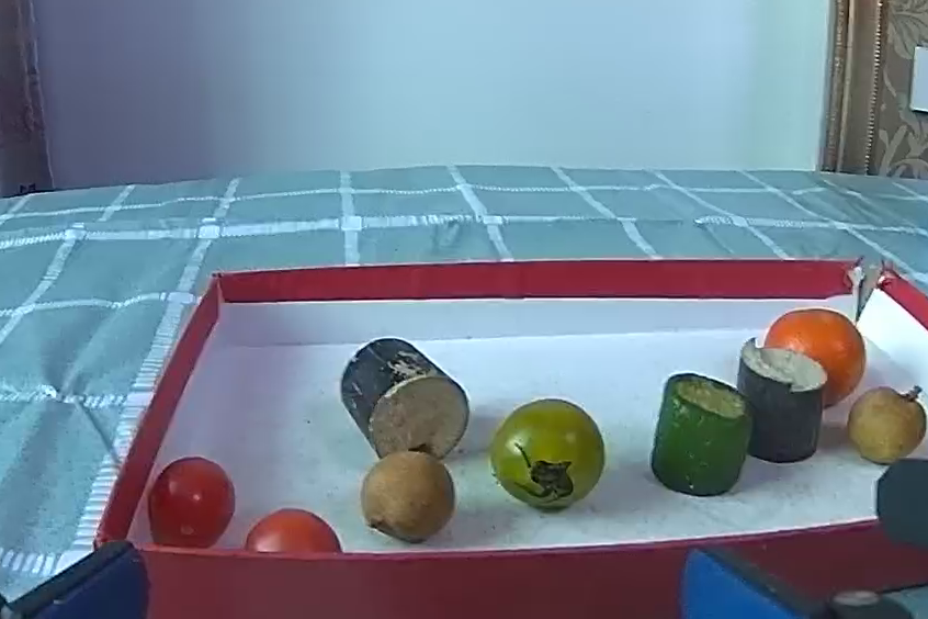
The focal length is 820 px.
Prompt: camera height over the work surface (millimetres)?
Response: 153 mm.

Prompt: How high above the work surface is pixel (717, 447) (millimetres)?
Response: 19 mm.

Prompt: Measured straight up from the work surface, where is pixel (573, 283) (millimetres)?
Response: 26 mm.

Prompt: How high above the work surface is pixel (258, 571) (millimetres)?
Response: 28 mm.

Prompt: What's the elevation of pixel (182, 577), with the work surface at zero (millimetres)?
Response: 25 mm.

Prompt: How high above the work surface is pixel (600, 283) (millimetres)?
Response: 26 mm.

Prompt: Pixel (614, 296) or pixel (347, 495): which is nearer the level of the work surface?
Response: Pixel (347, 495).

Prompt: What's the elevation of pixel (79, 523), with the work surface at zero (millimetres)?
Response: 0 mm.

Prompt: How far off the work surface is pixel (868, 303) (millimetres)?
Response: 18 mm.

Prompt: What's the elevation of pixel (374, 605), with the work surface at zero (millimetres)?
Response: 17 mm.

